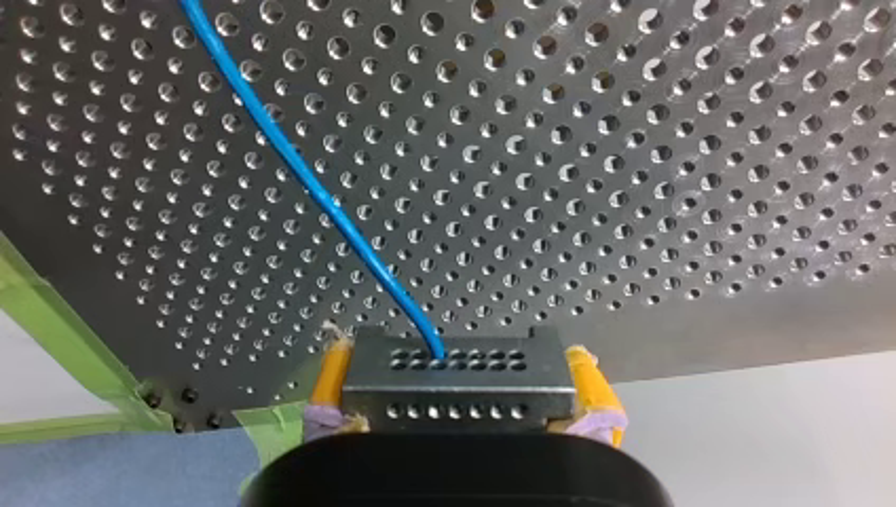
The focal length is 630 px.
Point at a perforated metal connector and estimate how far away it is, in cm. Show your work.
Pixel: (499, 387)
Edges: (347, 379), (569, 379)
Span in the image = 569 − 347 = 222 px
Real span ≈ 3.9 cm
Distance = focal length × real span / span in the image = 630 × 3.9 / 222 = 11.1 cm
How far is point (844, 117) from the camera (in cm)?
26.3
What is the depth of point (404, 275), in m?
0.341
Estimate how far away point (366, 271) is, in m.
0.341
